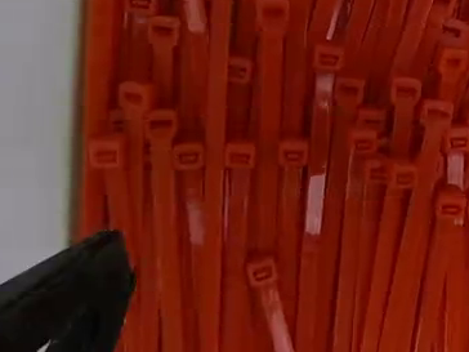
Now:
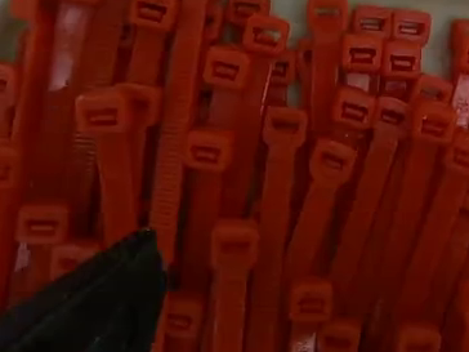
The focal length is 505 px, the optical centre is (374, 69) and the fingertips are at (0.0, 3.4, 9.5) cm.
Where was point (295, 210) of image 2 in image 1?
out of view
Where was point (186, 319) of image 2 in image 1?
[242, 69]
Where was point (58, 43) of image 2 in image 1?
out of view
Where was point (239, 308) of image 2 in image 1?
[278, 61]
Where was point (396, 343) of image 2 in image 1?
[389, 87]
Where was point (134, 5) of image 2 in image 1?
out of view
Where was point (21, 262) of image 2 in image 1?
[126, 24]
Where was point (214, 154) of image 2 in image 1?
out of view
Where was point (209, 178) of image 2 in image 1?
out of view
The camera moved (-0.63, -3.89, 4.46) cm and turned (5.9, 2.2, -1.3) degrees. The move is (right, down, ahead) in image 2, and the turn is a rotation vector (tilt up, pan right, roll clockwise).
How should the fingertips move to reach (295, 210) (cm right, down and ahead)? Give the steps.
In image 1: out of view, so can't triangulate
Depth ≈ 11.4 cm
Right of the camera = (x - centre x) · depth / focal length = (295 - 374) · 11.4 / 505 = -1.8 cm
Down from the camera = (y - centre y) · depth / focal length = (210 - 69) · 11.4 / 505 = 3.2 cm
Offset = (right, down, depth) - fingertips = (-1.8, 3.2, 11.4) - (0.0, 3.4, 9.5) = (-1.8, -0.2, 1.9) cm
Between the fingers? no
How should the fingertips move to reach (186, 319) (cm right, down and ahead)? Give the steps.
In image 1: (242, 69)
Lens distortion: small
Corrected for the turn = (242, 69) rotated by (-5.9, -2.2, 1.3) degrees = (220, 118)
Shift in y = 118 - 319 = -201 px
Pixels from centre = 118 - 69 = 49 px
Depth = (focal length · move down - pixels from centre · move ahead) / shift = (505 · (-3.89) - 49 · 4.46) / (-201) = (-1964.45 - 218.54) / (-201) = -2182.99 / (-201) = 10.9 cm
Right of the camera = (x - centre x) · depth / focal length = (186 - 374) · 10.9 / 505 = -4.1 cm
Down from the camera = (y - centre y) · depth / focal length = (319 - 69) · 10.9 / 505 = 5.4 cm
Offset = (right, down, depth) - fingertips = (-4.1, 5.4, 10.9) - (0.0, 3.4, 9.5) = (-4.1, 2.0, 1.4) cm
Between the fingers? no
